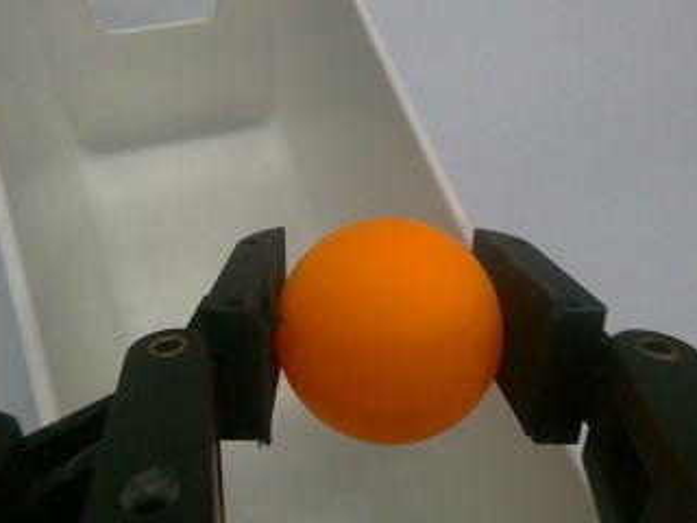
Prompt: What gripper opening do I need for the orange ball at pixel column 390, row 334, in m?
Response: 0.041 meters

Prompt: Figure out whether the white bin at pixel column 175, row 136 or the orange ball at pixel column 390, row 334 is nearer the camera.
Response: the orange ball

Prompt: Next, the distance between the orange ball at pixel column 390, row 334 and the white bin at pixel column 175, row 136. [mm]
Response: 162 millimeters

